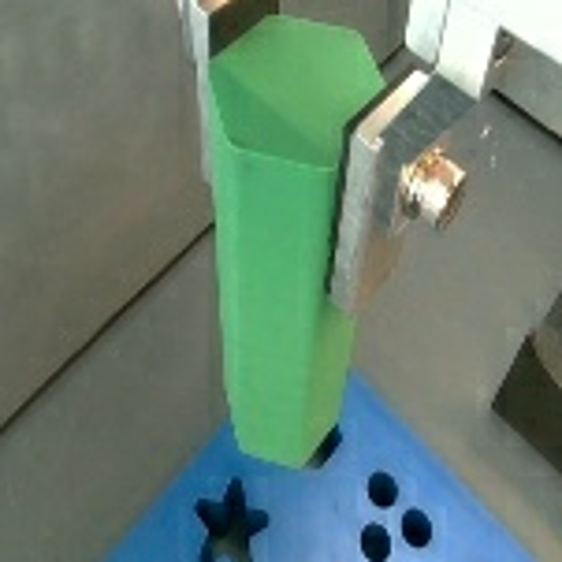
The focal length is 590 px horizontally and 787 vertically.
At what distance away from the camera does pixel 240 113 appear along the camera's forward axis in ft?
0.42

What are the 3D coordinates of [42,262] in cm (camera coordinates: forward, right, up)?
(42.5, -17.7, 1.0)

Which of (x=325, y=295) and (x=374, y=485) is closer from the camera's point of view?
(x=325, y=295)

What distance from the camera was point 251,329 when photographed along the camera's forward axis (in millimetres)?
154

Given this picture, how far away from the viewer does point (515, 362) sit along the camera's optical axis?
408 mm

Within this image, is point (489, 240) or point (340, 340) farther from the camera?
point (489, 240)

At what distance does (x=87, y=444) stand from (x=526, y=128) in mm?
472

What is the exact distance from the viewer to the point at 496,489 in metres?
0.42

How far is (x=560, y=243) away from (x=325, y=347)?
43.7 cm

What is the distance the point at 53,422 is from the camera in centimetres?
42.6

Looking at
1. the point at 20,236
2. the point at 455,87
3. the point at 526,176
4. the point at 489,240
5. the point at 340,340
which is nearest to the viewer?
the point at 455,87

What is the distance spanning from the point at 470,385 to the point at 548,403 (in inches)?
2.55

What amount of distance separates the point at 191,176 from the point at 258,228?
0.38 meters

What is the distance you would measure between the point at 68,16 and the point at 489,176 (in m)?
0.38

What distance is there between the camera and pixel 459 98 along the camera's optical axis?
0.11m

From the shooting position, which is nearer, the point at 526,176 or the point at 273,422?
the point at 273,422

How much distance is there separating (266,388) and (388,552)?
21.8 cm

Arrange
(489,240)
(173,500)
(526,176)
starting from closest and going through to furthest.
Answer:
(173,500)
(489,240)
(526,176)

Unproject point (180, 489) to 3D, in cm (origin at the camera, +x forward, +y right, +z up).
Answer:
(35.5, -6.3, -9.7)

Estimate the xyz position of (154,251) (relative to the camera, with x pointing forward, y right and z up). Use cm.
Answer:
(48.7, -10.6, 1.8)

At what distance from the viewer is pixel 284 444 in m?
0.18

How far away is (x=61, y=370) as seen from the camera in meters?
0.45

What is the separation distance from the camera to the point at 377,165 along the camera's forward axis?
0.11m
